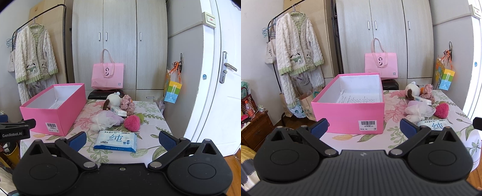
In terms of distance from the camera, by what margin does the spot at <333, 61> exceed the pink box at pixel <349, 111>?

102.9 cm.

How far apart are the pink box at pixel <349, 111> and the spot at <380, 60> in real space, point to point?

86.4 cm.

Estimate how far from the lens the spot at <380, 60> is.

104.7 cm.

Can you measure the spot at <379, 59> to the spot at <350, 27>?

44.5 cm.

